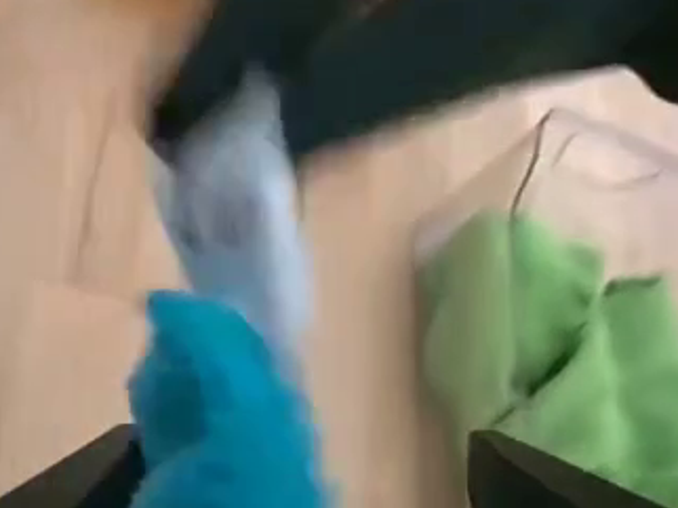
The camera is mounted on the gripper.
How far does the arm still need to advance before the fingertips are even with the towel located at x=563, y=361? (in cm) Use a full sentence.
Projected onto the approach axis, the distance from the fingertips to the towel located at x=563, y=361 comes to 23.8 centimetres.
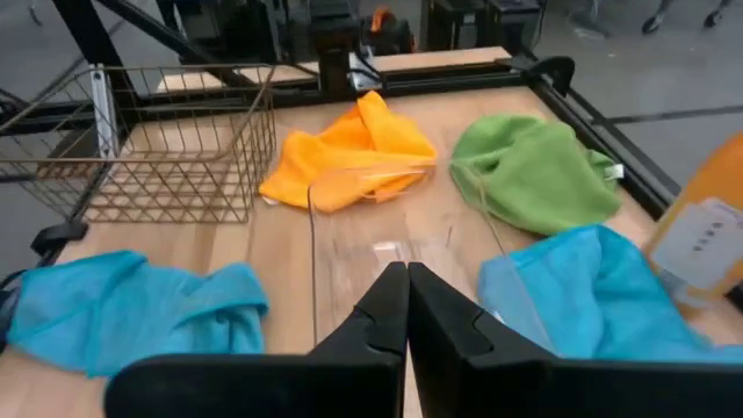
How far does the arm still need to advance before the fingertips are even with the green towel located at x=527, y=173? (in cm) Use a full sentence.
Projected onto the approach axis, the distance from the fingertips to the green towel located at x=527, y=173 comes to 33.7 centimetres.
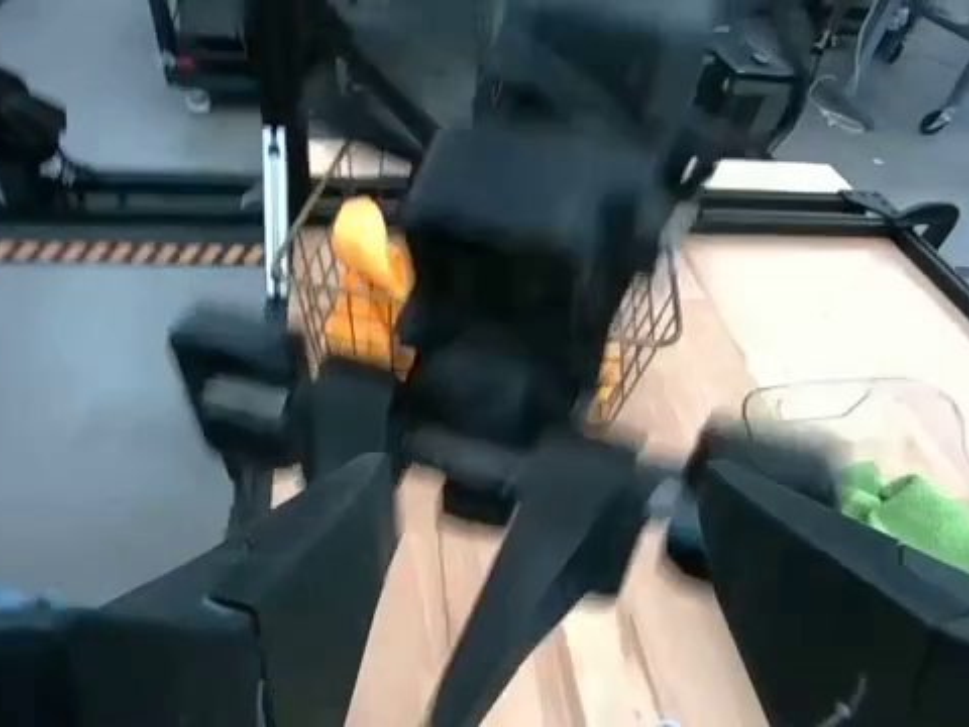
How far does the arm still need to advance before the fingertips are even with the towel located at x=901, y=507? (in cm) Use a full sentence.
Projected onto the approach axis, the distance from the fingertips to the towel located at x=901, y=507 comes to 25.3 centimetres.
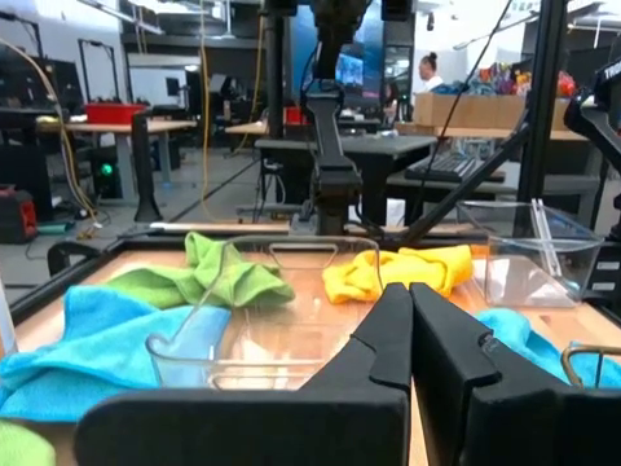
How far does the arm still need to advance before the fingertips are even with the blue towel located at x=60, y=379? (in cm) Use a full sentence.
Projected onto the approach axis, the distance from the fingertips to the blue towel located at x=60, y=379 comes to 17.0 centimetres.
